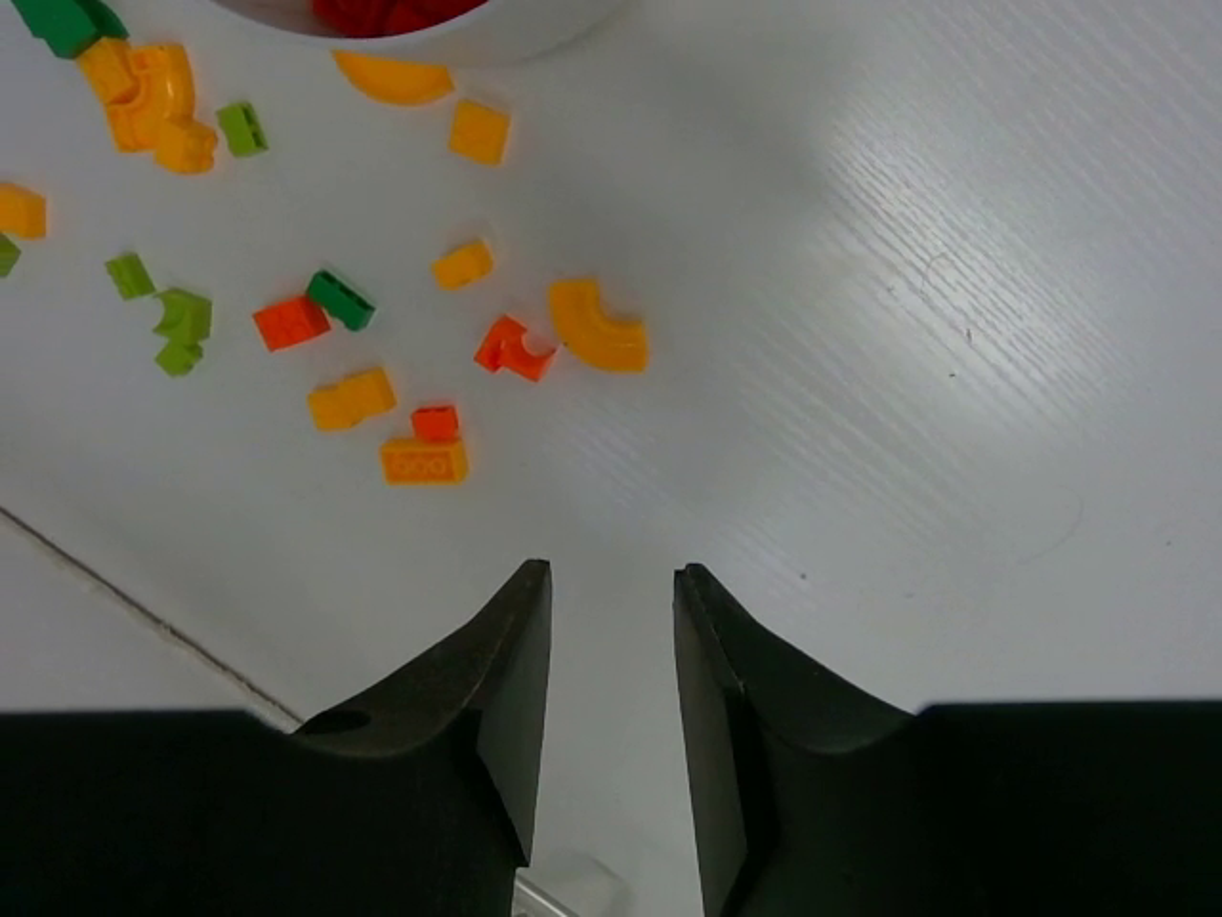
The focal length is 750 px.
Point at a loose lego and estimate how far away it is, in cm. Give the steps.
Pixel: (346, 400)
Edge pixels: (314, 416), (390, 384)
Size in the image = √((390 - 314)² + (416 - 384)²) = 82 px
Actual size ≈ 3.4 cm
Depth = focal length × actual size / size in the image = 750 × 3.4 / 82 = 31.1 cm
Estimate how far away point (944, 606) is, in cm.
29.0
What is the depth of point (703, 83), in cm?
23.3
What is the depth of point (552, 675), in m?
0.339
